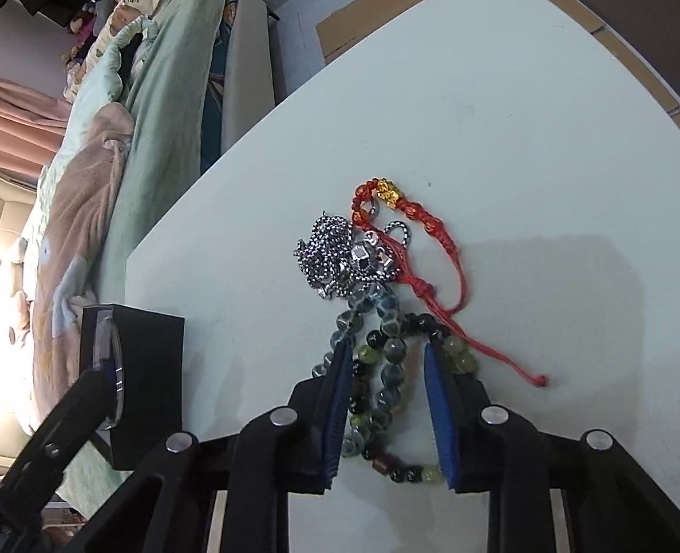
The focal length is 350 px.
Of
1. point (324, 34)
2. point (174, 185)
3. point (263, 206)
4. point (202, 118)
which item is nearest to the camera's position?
point (263, 206)

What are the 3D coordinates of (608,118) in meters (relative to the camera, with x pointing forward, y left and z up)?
(0.096, -0.101, 0.061)

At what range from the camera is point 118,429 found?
186 mm

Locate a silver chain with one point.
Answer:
(341,260)

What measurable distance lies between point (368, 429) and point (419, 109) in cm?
14.8

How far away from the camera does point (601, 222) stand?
0.096m

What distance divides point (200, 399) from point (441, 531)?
174 mm

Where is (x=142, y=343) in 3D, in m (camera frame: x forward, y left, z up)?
(0.215, 0.139, -0.047)

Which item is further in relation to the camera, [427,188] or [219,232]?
[219,232]

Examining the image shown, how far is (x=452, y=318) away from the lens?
127 mm

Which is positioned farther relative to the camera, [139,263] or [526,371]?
[139,263]

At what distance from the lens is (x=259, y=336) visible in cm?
19.2

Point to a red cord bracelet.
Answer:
(415,240)

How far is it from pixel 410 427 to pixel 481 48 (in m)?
0.179

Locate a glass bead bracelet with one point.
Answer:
(386,382)

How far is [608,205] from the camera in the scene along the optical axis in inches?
3.72

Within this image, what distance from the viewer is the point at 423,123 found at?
15.1 cm

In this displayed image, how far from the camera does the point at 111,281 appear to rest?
1.320ft

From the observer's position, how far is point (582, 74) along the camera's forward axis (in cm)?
10.3

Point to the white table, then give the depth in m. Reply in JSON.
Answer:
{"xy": [558, 125], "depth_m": 0.110}

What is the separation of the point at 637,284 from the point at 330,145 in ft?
0.537
